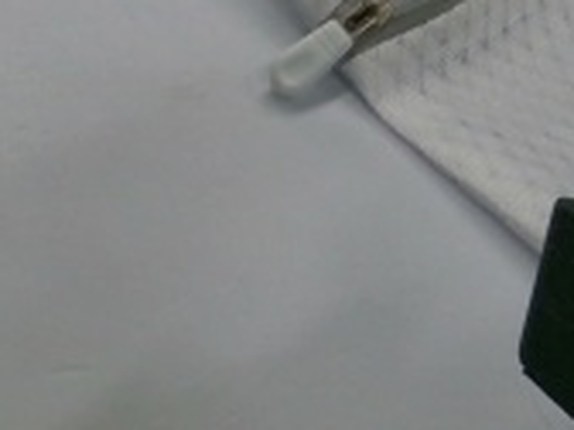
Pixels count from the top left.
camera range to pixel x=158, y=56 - 183 mm
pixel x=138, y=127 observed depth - 171 mm
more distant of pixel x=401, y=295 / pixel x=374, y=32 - Pixel x=374, y=32
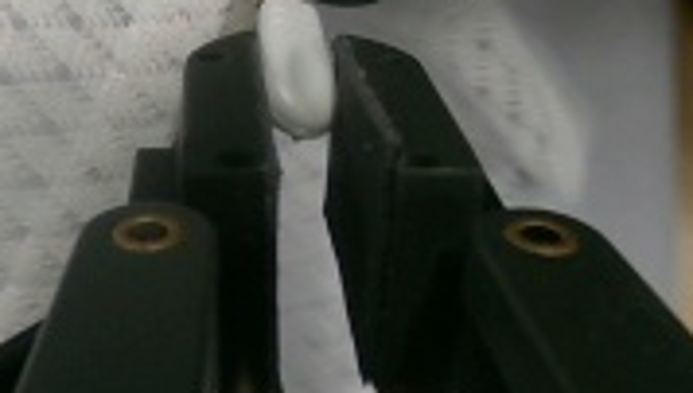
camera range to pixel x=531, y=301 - 62 mm
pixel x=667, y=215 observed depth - 197 mm
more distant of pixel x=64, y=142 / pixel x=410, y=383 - Pixel x=64, y=142
